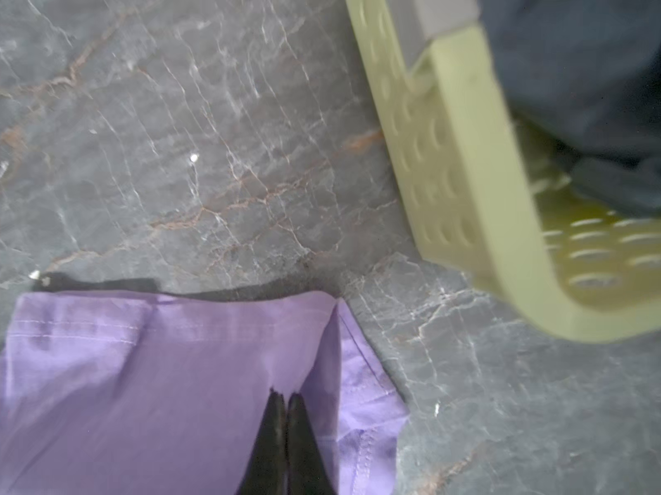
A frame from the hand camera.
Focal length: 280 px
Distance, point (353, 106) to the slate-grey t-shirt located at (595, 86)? Approximately 9.1 cm.
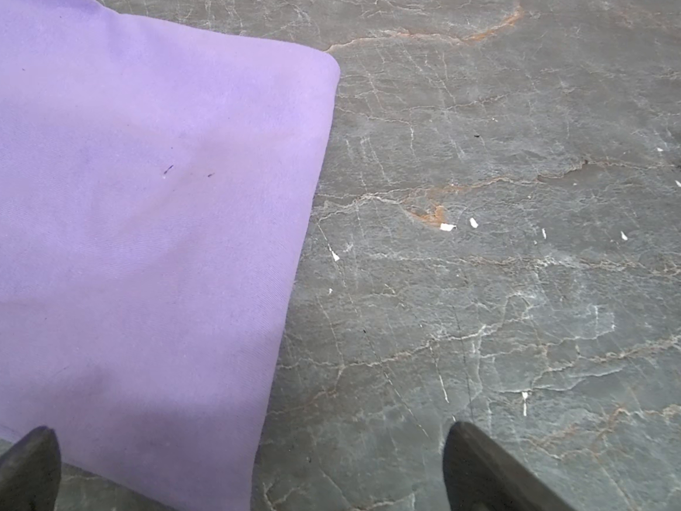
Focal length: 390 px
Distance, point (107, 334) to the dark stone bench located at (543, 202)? Approximately 21.4 cm.
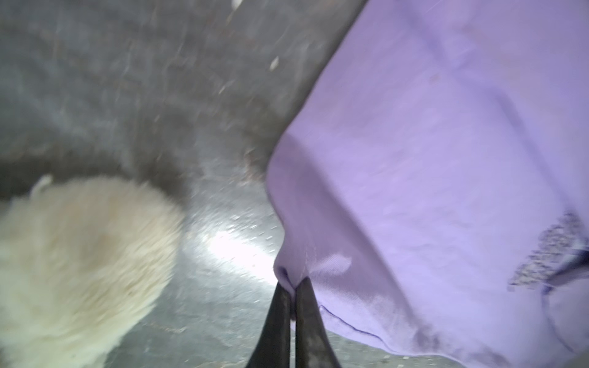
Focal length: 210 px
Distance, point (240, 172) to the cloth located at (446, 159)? Approximately 15.7 cm.
